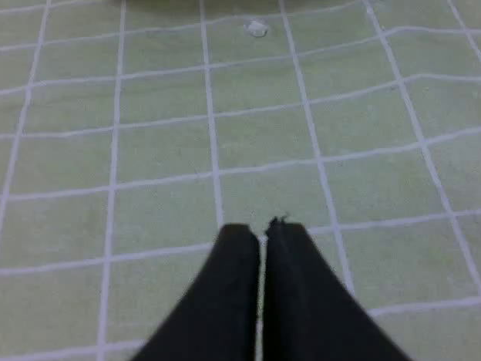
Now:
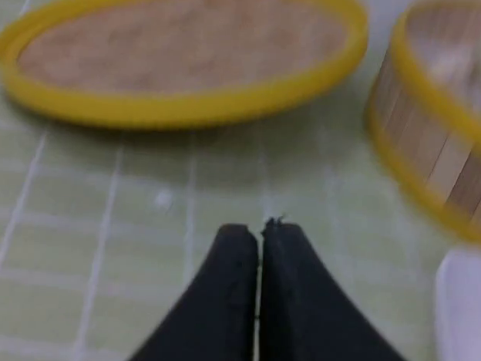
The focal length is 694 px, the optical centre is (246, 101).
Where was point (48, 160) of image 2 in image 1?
[133, 23]
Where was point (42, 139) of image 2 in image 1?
[122, 6]
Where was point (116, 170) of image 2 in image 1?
[201, 13]
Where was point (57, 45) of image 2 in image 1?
out of view
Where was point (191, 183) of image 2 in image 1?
[281, 5]
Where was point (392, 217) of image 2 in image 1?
out of view
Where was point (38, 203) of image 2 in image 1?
[137, 62]
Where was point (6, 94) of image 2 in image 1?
out of view
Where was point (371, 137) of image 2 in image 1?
out of view
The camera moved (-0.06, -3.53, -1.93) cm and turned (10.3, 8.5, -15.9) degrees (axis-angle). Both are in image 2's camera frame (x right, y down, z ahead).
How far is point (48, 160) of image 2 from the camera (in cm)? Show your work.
Same point in image 1: (133, 23)
Lens distortion: small
Without the rotation = (133, 23) rotated by (-10.3, -8.5, 15.9) degrees = (36, 103)
Shift in y = 103 - 160 = -57 px
Pixels from centre = 103 - 101 = 2 px
Depth = (focal length * move down - pixels from centre * move ahead) / shift = (694 * (-3.53) - 2 * (-1.93)) / (-57) = (-2449.82 - (-3.86)) / (-57) = -2445.96 / (-57) = 42.9 cm
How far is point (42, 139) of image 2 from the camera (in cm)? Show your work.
Same point in image 1: (122, 6)
Lens distortion: small
Without the rotation = (122, 6) rotated by (-10.3, -8.5, 15.9) degrees = (30, 83)
Shift in y = 83 - 139 = -56 px
Pixels from centre = 83 - 101 = -18 px
Depth = (focal length * move down - pixels from centre * move ahead) / shift = (694 * (-3.53) - (-18) * (-1.93)) / (-56) = (-2449.82 - 34.74) / (-56) = -2484.56 / (-56) = 44.4 cm
